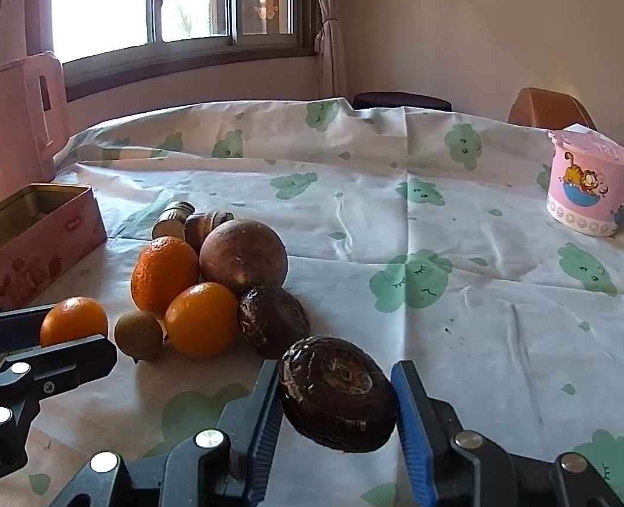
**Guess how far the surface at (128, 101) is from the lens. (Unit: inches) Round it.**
Around 48 inches.

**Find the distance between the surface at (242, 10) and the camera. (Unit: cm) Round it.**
Around 167 centimeters.

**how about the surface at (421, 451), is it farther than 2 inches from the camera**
Yep.

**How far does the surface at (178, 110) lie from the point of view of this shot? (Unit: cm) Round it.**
Around 47 centimeters.

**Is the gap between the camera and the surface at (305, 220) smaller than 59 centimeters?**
Yep.

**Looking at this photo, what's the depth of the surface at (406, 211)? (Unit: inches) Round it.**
Around 12 inches.

